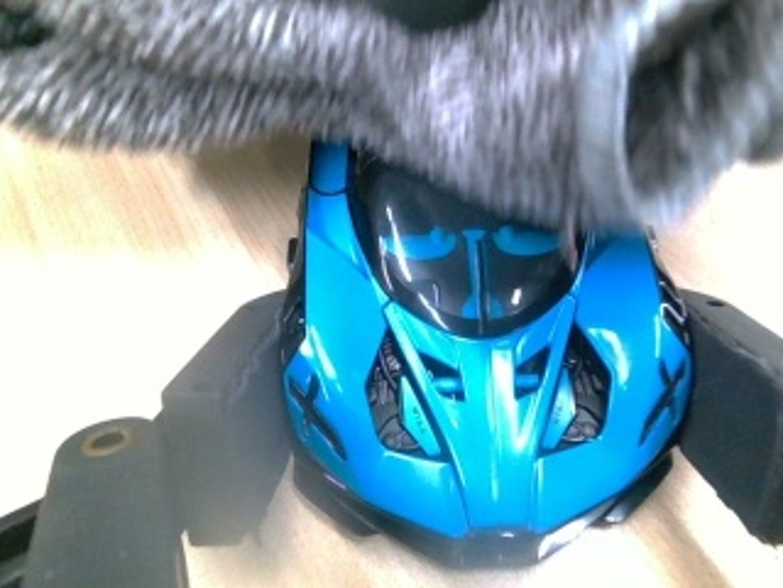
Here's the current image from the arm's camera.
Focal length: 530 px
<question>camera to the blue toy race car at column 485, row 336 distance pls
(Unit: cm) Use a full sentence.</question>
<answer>Seen from the camera, the blue toy race car at column 485, row 336 lies at a depth of 7.4 centimetres.</answer>
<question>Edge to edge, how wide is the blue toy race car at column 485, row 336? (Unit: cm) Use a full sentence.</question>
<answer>The estimated width of the blue toy race car at column 485, row 336 is 5.7 centimetres.</answer>
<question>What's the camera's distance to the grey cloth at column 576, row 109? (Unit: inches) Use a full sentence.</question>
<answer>The camera sees the grey cloth at column 576, row 109 at a depth of 2.5 inches.</answer>
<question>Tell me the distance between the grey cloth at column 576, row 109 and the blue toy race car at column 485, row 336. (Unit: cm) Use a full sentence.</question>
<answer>The grey cloth at column 576, row 109 and the blue toy race car at column 485, row 336 sit about 3.1 centimetres from each other.</answer>
